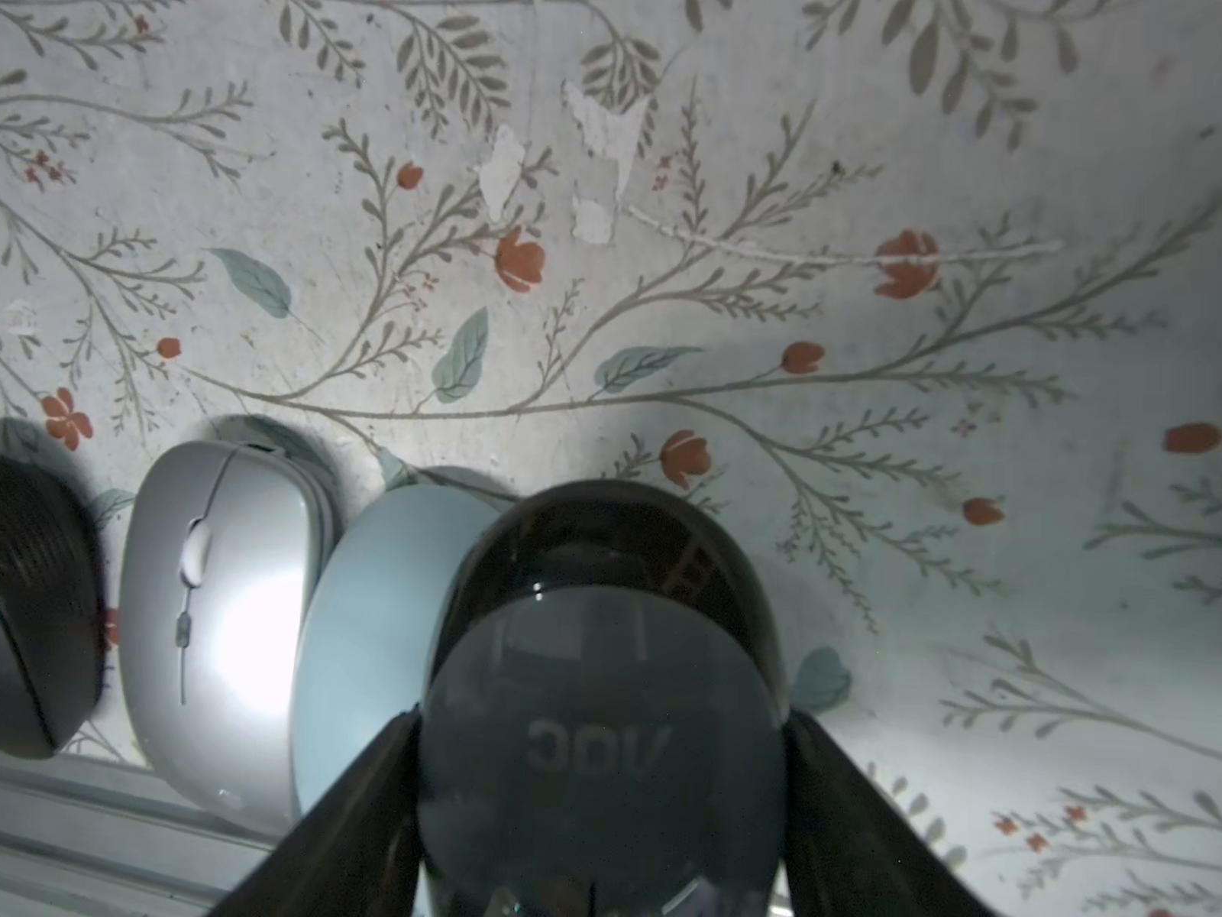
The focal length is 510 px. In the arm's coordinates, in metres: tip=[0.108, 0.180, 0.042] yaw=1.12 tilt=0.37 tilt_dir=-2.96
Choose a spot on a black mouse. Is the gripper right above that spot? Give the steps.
Black mouse: pixel (1, 685)
Where the gripper would land: (644, 638)
Offset right in the image ~ -0.185 m
Offset up in the image ~ -0.025 m
Image right, in the arm's axes = (cos(yaw), sin(yaw)) = (cos(1.12), sin(1.12)) = (0.436, 0.900)
Image up, in the arm's axes = (-sin(yaw), cos(yaw)) = (-0.900, 0.436)
Move = offset right * image right + offset up * image up = -0.185 * (0.436, 0.900) + (-0.025) * (-0.900, 0.436) = (-0.058, -0.177) m
Goal = tip + move = (0.108, 0.180) + (-0.058, -0.177) = (0.050, 0.003) m
Length of the move = sqrt((-0.058)**2 + (-0.177)**2) = 0.186 m
Lined up (within 0.02 m)? 0.186 >= 0.02, so no
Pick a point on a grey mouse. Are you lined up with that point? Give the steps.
Grey mouse: pixel (230, 539)
Where the gripper would land: (644, 638)
Offset right in the image ~ -0.105 m
Offset up in the image ~ 0.021 m
Image right, in the arm's axes = (cos(yaw), sin(yaw)) = (cos(1.12), sin(1.12)) = (0.436, 0.900)
Image up, in the arm's axes = (-sin(yaw), cos(yaw)) = (-0.900, 0.436)
Move = offset right * image right + offset up * image up = -0.105 * (0.436, 0.900) + 0.021 * (-0.900, 0.436) = (-0.065, -0.085) m
Goal = tip + move = (0.108, 0.180) + (-0.065, -0.085) = (0.043, 0.095) m
Length of the move = sqrt((-0.065)**2 + (-0.085)**2) = 0.107 m
Lined up (within 0.02 m)? 0.107 >= 0.02, so no
